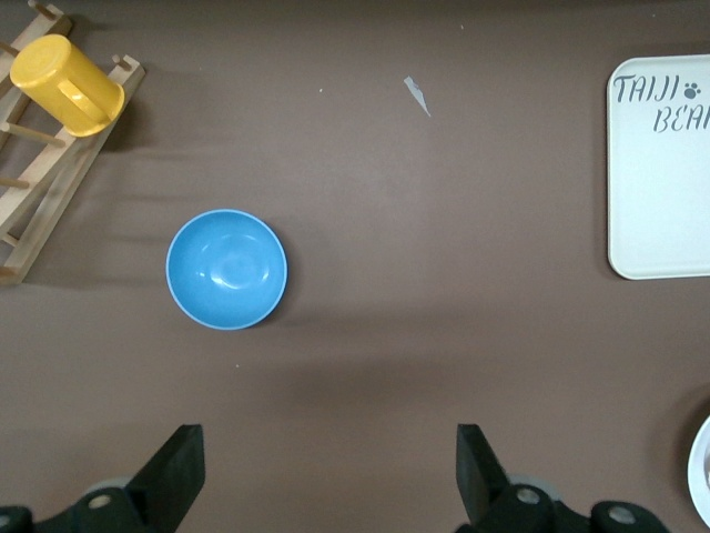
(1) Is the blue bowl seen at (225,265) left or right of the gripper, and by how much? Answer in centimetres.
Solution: 14.9 cm to the left
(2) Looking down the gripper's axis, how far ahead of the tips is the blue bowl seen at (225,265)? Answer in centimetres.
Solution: 35.2 cm
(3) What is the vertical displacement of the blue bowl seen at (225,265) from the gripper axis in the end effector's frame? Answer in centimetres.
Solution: 3.8 cm up
